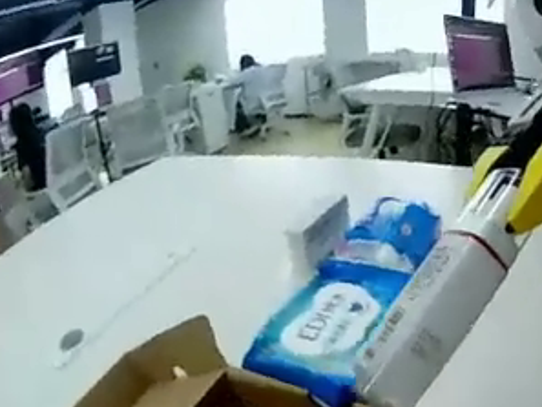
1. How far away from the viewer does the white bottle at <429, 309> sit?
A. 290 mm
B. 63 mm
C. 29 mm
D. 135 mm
D
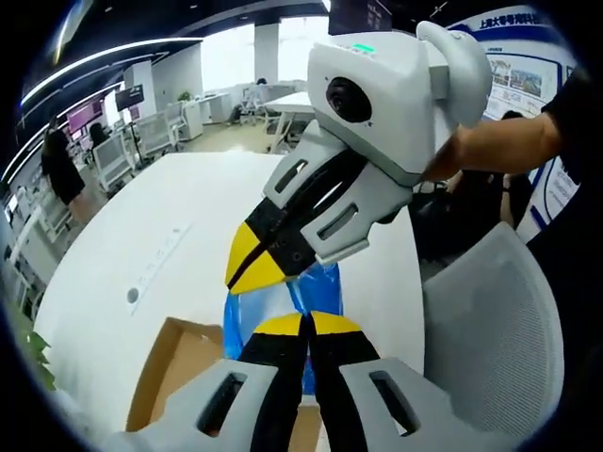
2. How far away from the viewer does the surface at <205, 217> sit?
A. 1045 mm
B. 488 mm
B
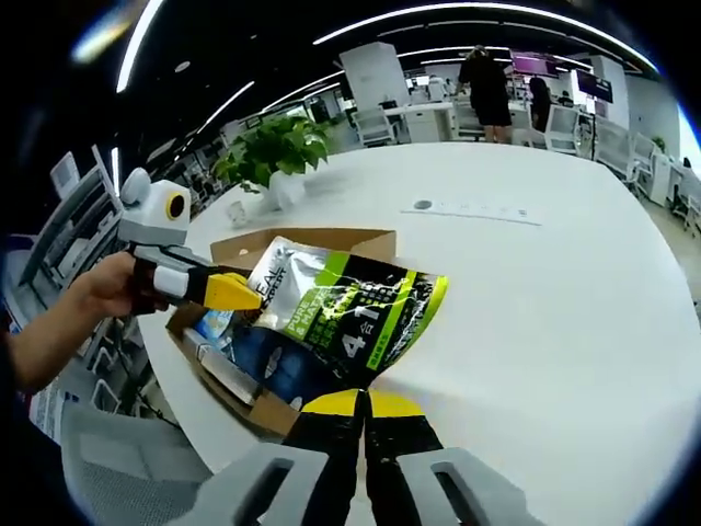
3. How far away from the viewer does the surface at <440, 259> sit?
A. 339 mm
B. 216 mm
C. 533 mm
A
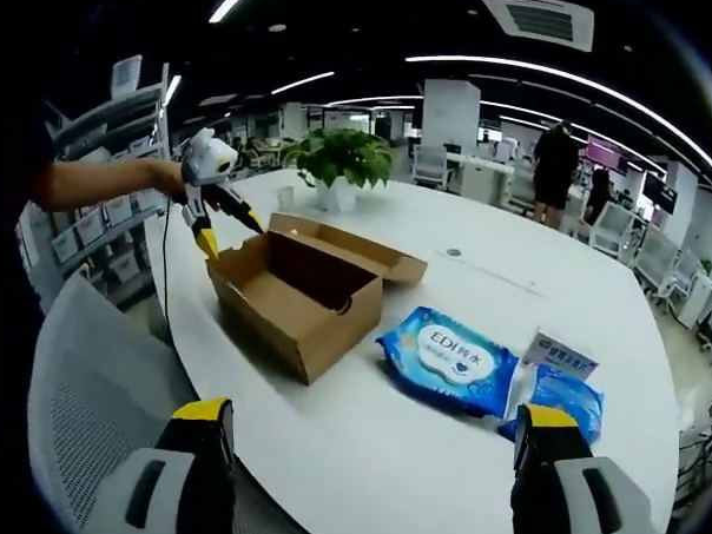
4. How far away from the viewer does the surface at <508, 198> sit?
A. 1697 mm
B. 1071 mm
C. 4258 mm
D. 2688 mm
D
